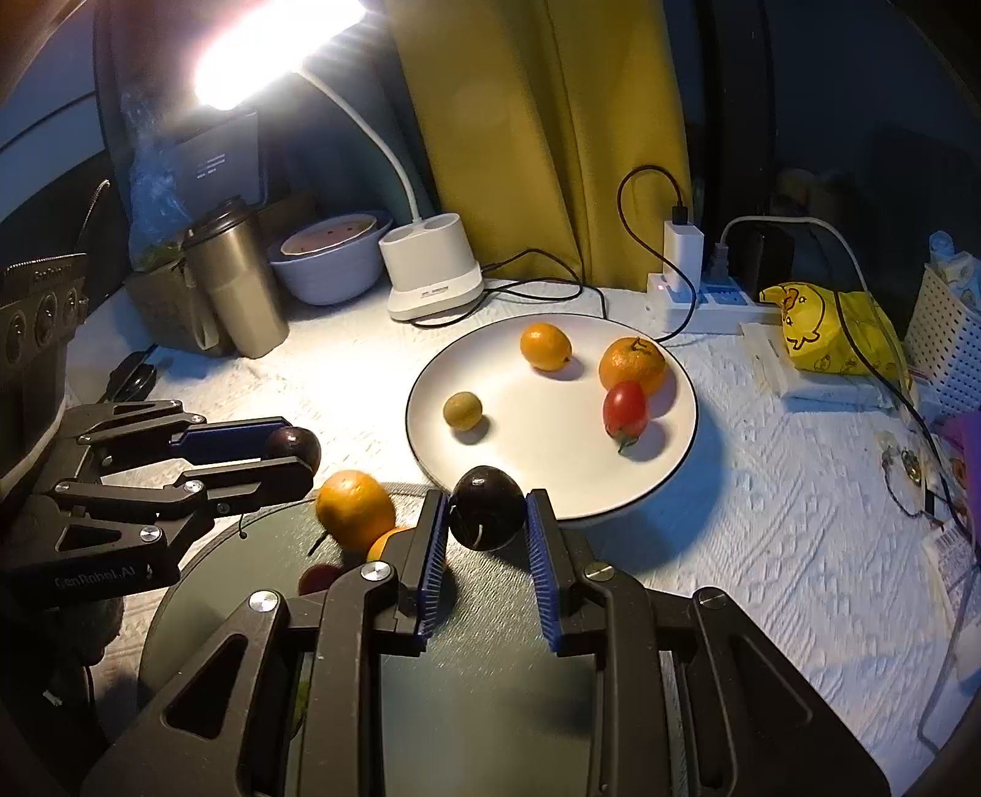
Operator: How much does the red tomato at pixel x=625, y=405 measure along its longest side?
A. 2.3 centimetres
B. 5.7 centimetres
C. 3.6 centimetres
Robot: C
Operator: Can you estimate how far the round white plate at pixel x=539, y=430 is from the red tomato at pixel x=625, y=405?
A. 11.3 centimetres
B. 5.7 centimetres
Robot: B
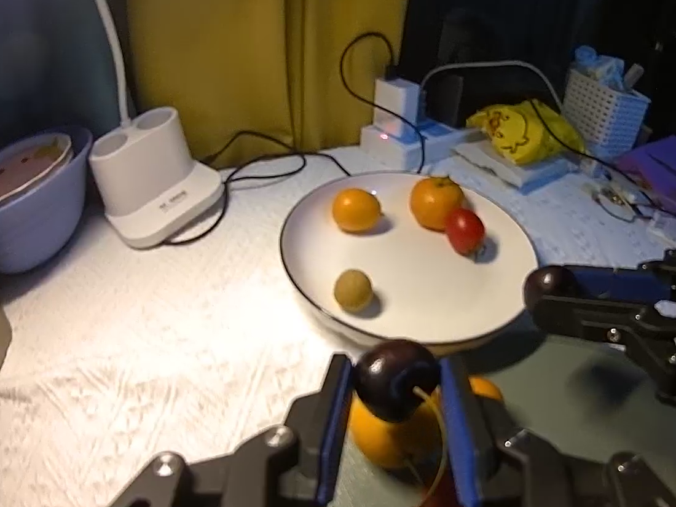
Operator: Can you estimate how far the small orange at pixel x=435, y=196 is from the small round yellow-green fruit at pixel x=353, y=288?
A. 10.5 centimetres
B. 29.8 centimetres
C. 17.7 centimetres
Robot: A
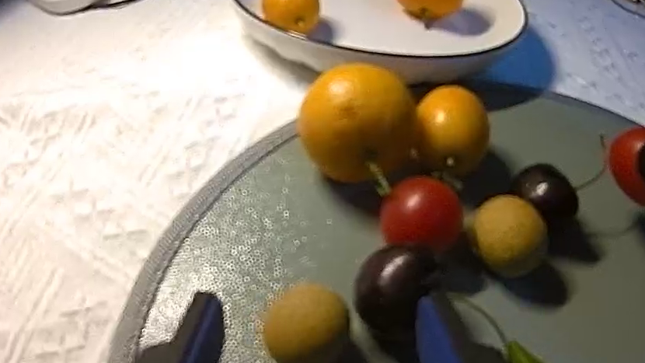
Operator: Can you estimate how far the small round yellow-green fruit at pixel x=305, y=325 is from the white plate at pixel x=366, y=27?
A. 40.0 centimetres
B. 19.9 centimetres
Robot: B
